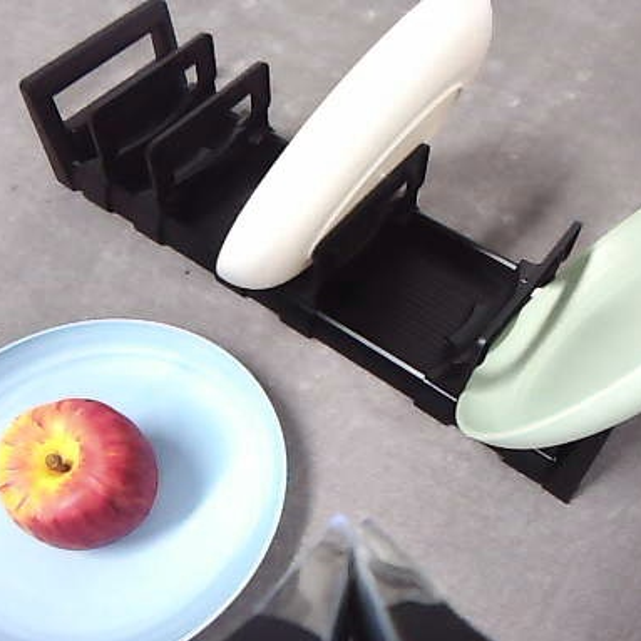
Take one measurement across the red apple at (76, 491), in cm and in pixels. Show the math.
Physical span ≈ 7.1 cm
Endpoints: (76, 399), (76, 549)
Apparent span = 549 − 399 = 150 px
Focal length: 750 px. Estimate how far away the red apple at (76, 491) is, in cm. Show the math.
Distance = focal length × physical span ÷ apparent span = 750 × 7.1 ÷ 150 = 35.5 cm
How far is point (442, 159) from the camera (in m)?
0.544
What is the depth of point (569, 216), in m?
0.517
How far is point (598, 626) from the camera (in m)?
0.372
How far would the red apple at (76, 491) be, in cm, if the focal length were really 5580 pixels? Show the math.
Distance = focal length × physical span ÷ apparent span = 5580 × 7.1 ÷ 150 = 264.1 cm
